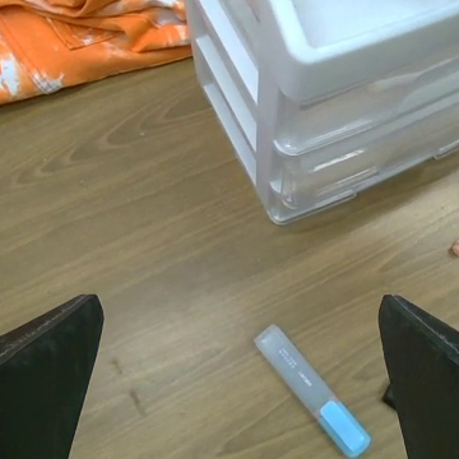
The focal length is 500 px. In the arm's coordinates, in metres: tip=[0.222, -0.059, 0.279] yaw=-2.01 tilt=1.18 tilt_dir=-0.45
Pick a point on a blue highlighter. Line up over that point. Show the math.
Blue highlighter: at (277, 348)
Going straight down, the gripper lands at: (248, 364)
Offset right in the picture ~ 0.023 m
Offset up in the picture ~ 0.011 m
Picture right, in the arm's axes = (cos(yaw), sin(yaw)) = (cos(-2.01), sin(-2.01)) = (-0.425, -0.905)
Picture up, in the arm's axes = (-sin(yaw), cos(yaw)) = (0.905, -0.425)
Move = offset right * picture right + offset up * picture up = 0.023 * (-0.425, -0.905) + 0.011 * (0.905, -0.425) = (0.000, -0.025) m
New position = tip + move = (0.222, -0.059) + (0.000, -0.025) = (0.222, -0.084) m
Length of the move = sqrt(0.000**2 + (-0.025)**2) = 0.025 m
Lined up already (within 0.02 m)? 0.025 >= 0.02, so no
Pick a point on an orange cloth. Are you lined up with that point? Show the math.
Orange cloth: at (10, 14)
Going straight down, the gripper lands at: (248, 364)
Offset right in the picture ~ -0.220 m
Offset up in the picture ~ 0.312 m
Picture right, in the arm's axes = (cos(yaw), sin(yaw)) = (cos(-2.01), sin(-2.01)) = (-0.425, -0.905)
Picture up, in the arm's axes = (-sin(yaw), cos(yaw)) = (0.905, -0.425)
Move = offset right * picture right + offset up * picture up = -0.220 * (-0.425, -0.905) + 0.312 * (0.905, -0.425) = (0.376, 0.067) m
New position = tip + move = (0.222, -0.059) + (0.376, 0.067) = (0.598, 0.008) m
Length of the move = sqrt(0.376**2 + 0.067**2) = 0.382 m
Lined up (within 0.02 m)? 0.382 >= 0.02, so no
